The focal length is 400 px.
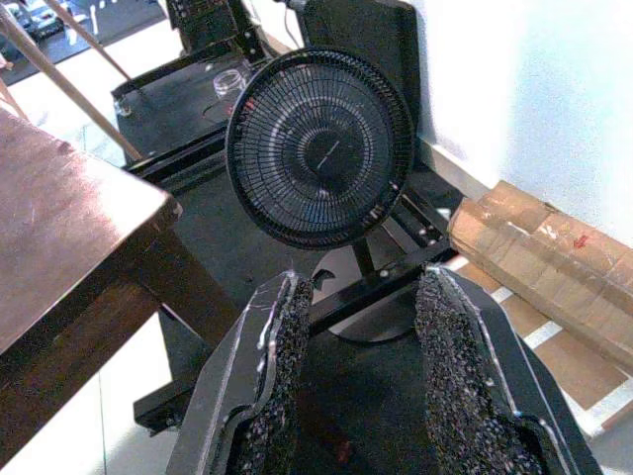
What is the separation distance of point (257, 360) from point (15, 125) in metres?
0.554

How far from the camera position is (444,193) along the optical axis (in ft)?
3.797

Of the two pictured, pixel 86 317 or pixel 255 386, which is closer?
pixel 255 386

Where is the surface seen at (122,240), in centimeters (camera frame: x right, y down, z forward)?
(-13.5, 0.3, 27.5)

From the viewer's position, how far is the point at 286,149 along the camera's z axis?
0.671 m

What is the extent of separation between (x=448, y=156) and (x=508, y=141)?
0.772 feet

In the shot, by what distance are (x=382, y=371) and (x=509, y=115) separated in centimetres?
60.9

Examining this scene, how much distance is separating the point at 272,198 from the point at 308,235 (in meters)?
0.094

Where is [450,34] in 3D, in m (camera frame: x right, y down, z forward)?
(0.284, -0.440, 0.879)

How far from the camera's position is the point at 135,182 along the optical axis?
317 millimetres

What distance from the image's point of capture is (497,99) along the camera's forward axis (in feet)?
2.808

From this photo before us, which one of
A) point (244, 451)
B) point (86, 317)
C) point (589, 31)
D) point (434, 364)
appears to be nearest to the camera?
point (244, 451)

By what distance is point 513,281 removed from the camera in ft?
2.441

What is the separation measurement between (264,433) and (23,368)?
25.7 cm

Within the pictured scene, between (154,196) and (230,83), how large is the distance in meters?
1.318

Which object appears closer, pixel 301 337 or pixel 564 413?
pixel 564 413

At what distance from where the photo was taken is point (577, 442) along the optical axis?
63 mm

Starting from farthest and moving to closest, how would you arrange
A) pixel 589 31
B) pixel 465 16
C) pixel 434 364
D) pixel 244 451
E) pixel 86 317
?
pixel 465 16 → pixel 589 31 → pixel 86 317 → pixel 434 364 → pixel 244 451

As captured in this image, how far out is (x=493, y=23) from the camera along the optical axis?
76.1 centimetres

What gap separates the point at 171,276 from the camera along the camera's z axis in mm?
318

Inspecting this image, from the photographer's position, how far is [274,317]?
0.278 feet

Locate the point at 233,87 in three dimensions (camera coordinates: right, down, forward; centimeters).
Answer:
(-31.3, -54.1, 147.4)

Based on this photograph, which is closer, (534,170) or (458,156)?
(534,170)
